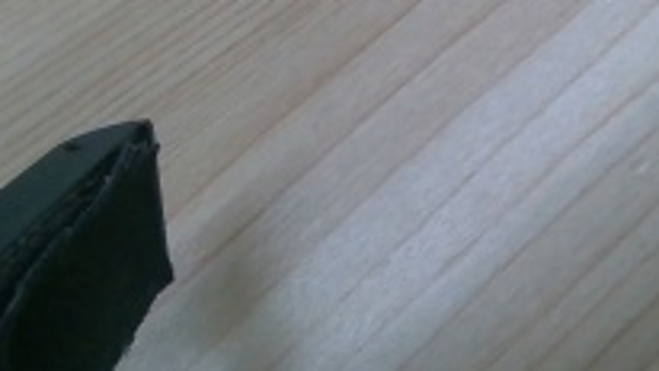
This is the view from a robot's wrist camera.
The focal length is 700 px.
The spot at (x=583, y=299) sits 108 millimeters from the camera.
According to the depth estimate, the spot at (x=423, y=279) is 113 millimeters from the camera.
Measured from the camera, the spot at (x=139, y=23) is 135 millimeters away.
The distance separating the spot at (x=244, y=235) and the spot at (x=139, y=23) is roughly 47 millimeters.
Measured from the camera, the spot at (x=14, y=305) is 65 millimeters away.
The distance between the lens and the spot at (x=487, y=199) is 115 millimeters.
